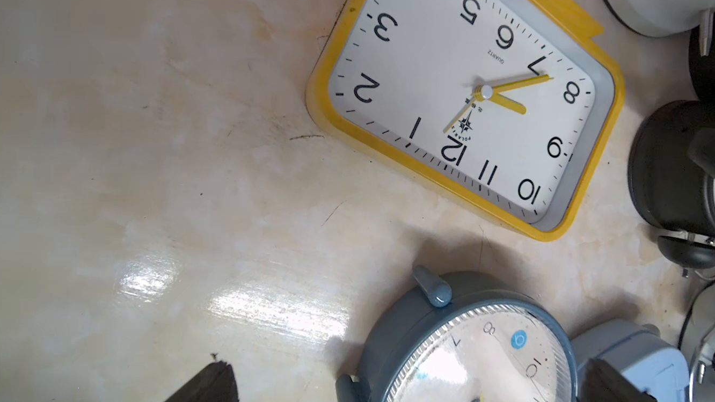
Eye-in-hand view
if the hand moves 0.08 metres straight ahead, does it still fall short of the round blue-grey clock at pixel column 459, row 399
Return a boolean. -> false
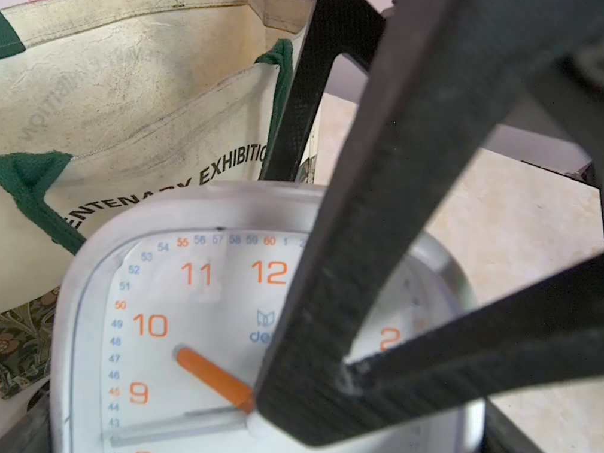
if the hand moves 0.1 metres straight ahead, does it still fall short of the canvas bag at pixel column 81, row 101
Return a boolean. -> true
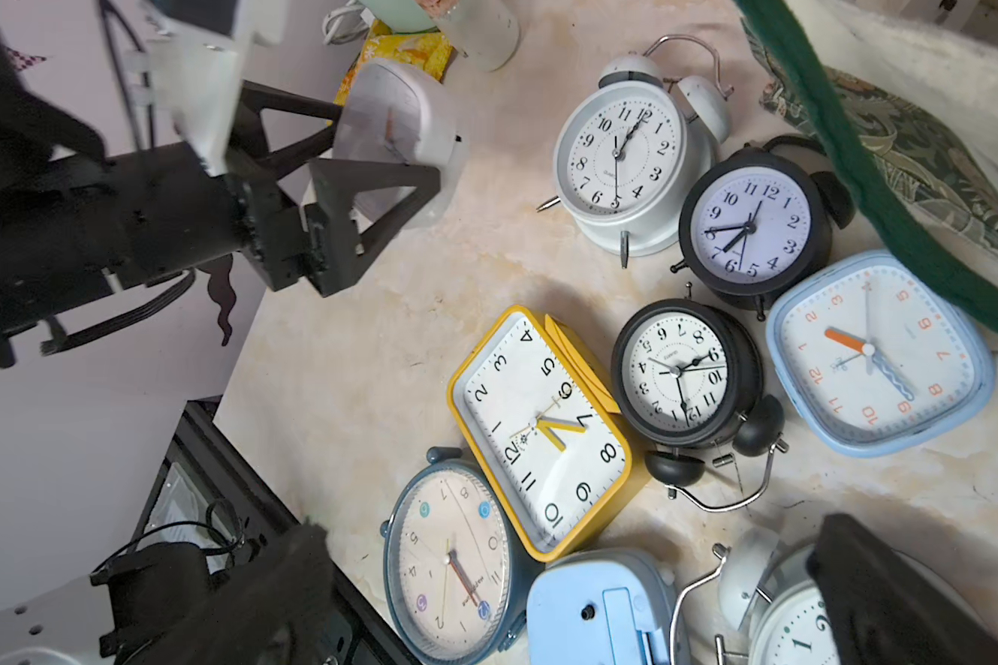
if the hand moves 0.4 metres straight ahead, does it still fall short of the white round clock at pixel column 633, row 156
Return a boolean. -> false
